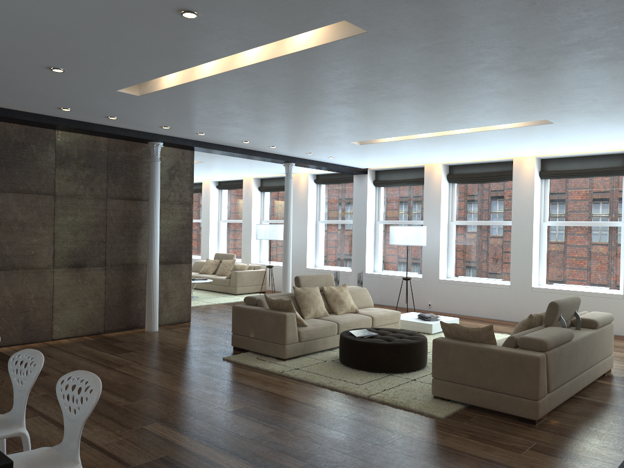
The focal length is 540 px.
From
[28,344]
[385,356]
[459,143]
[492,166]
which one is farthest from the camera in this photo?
[492,166]

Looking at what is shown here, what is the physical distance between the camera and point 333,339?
716 centimetres

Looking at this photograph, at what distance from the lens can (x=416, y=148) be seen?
355 inches

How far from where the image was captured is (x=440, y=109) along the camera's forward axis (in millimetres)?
6099

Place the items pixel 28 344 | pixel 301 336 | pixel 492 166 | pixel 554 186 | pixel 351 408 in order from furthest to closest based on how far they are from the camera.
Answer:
1. pixel 492 166
2. pixel 554 186
3. pixel 28 344
4. pixel 301 336
5. pixel 351 408

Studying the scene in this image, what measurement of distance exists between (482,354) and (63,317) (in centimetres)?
568

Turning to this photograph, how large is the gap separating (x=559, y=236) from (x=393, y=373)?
17.4 ft

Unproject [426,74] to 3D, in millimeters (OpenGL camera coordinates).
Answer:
(1015, 1408, -4776)

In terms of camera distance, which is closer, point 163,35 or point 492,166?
point 163,35

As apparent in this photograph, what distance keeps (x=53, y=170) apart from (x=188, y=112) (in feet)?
7.54

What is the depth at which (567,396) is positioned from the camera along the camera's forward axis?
16.7 ft

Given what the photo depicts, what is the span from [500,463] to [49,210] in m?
6.38

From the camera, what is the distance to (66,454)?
8.92 feet

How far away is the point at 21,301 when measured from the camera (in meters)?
7.13

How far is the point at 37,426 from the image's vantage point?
168 inches

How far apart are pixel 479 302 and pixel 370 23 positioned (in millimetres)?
7760

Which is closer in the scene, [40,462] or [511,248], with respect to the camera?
[40,462]

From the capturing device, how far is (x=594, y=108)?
19.4 feet

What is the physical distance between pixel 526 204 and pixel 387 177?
3267 mm

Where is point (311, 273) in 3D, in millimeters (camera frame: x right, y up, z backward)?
(-7, -960, -13199)

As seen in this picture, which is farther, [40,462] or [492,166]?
[492,166]

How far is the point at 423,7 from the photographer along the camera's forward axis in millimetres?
3358

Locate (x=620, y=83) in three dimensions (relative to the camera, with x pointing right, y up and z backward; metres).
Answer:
(2.80, 1.37, -4.91)
